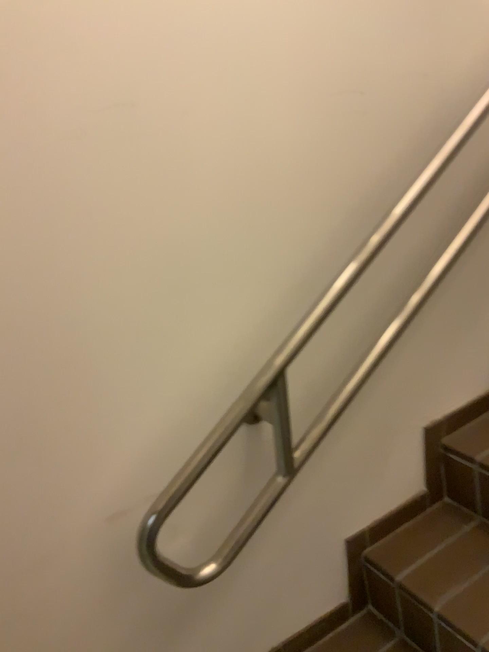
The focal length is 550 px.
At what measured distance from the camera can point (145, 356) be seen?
2.91 ft

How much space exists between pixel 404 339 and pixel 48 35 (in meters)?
0.91

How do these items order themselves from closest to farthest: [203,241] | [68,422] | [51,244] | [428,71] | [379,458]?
1. [51,244]
2. [68,422]
3. [203,241]
4. [428,71]
5. [379,458]

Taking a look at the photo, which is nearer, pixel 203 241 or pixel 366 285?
pixel 203 241

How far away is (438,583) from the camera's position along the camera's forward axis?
117cm

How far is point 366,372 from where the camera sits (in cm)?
106

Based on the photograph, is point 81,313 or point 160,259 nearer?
point 81,313

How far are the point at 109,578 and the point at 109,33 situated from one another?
0.86m

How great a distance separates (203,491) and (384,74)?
85 cm

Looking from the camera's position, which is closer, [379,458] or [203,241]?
[203,241]

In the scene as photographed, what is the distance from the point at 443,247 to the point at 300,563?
783 mm

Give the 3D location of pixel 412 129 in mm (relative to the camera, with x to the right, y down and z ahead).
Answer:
(343, -383, 1110)

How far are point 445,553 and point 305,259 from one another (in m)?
0.76

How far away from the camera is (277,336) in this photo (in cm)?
102

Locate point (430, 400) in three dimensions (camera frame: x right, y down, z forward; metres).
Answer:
(0.46, 0.20, 1.35)

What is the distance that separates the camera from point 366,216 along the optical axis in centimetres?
109

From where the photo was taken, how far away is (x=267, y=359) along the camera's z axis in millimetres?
953

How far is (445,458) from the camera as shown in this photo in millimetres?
1340

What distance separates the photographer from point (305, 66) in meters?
0.93

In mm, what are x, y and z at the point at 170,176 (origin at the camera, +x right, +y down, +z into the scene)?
(-112, -220, 843)

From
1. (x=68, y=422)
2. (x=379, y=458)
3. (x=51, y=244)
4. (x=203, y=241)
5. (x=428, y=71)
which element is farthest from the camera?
(x=379, y=458)

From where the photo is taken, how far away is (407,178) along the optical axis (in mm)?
1134

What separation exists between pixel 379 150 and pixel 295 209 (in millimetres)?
231
